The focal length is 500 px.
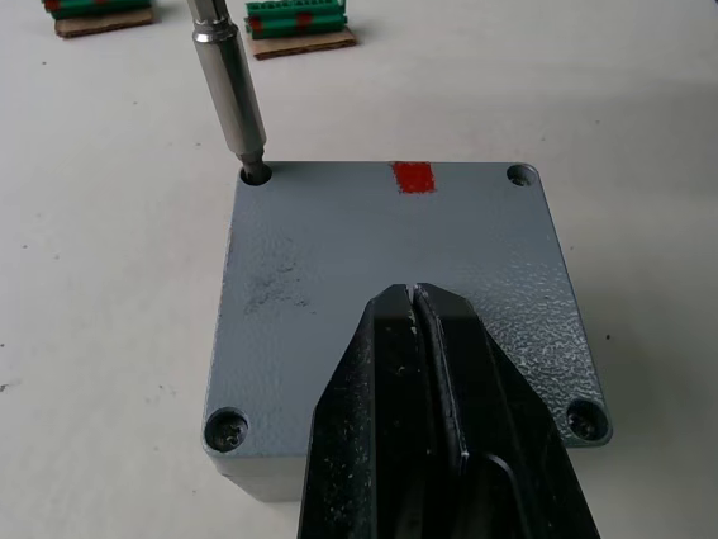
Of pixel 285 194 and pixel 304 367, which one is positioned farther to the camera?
pixel 285 194

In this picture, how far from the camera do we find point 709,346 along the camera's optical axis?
6.53 inches

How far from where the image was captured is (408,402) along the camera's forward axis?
0.210 ft

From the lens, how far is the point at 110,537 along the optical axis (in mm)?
131

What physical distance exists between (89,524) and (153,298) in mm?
67

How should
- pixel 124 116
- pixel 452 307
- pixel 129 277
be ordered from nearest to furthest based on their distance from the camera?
pixel 452 307
pixel 129 277
pixel 124 116

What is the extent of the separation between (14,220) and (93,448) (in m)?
0.094

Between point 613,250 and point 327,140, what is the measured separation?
121 millimetres

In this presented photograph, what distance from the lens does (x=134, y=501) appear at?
136mm

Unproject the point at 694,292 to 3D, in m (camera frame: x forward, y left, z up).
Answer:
(0.177, -0.121, -0.008)

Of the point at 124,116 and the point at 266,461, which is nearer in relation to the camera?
the point at 266,461

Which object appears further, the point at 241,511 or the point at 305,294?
the point at 241,511

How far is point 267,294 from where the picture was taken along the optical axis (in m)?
0.109

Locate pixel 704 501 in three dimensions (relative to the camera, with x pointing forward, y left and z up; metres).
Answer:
(0.141, -0.099, -0.067)

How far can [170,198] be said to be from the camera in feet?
0.621

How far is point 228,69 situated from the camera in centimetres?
9.9

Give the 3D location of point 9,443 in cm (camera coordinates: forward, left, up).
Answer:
(14.2, 9.9, -4.9)

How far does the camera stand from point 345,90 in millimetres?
225

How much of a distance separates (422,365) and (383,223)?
0.175 ft

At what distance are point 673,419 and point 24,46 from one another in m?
0.307

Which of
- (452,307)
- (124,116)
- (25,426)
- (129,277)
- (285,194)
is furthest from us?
(124,116)

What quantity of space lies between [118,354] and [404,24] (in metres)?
0.206

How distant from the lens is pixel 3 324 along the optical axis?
0.160 m
